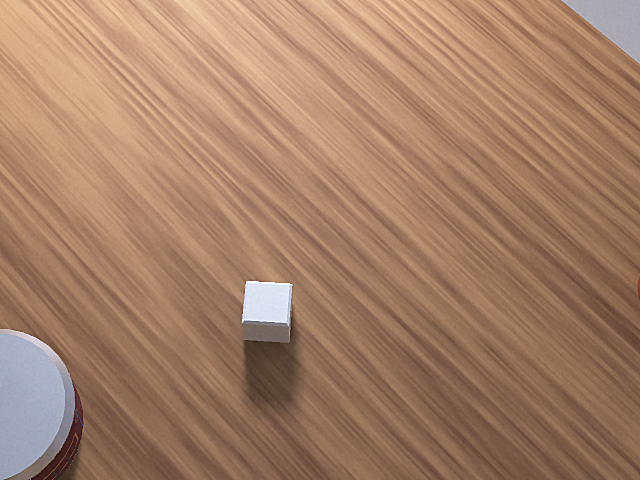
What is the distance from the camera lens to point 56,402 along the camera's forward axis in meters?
0.591

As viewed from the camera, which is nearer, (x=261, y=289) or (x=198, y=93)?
(x=261, y=289)

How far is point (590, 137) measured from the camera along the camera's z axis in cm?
70.8

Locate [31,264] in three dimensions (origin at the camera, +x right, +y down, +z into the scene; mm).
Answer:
(-157, 13, 664)

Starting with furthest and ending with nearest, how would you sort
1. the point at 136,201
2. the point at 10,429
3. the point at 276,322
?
1. the point at 136,201
2. the point at 276,322
3. the point at 10,429

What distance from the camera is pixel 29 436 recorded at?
0.583 metres

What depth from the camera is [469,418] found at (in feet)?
2.060

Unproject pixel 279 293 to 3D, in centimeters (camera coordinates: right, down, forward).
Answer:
(-2.1, 2.8, 63.2)

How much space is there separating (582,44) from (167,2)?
253 mm

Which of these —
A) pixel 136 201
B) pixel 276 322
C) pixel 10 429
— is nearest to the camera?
pixel 10 429

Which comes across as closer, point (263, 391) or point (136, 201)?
point (263, 391)

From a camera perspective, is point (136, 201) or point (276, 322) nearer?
point (276, 322)

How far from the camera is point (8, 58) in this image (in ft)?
2.381

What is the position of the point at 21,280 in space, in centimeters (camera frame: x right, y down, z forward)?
(-16.1, 2.2, 65.9)

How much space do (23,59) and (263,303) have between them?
0.225 meters

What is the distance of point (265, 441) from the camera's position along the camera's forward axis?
2.035ft

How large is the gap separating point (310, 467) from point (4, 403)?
0.154 meters

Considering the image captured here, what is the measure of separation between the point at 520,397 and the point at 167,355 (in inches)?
7.29

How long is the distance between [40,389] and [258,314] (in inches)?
4.51

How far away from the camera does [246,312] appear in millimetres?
626

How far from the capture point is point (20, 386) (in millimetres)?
594

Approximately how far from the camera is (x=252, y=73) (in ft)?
2.375

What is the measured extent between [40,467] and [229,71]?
0.265m
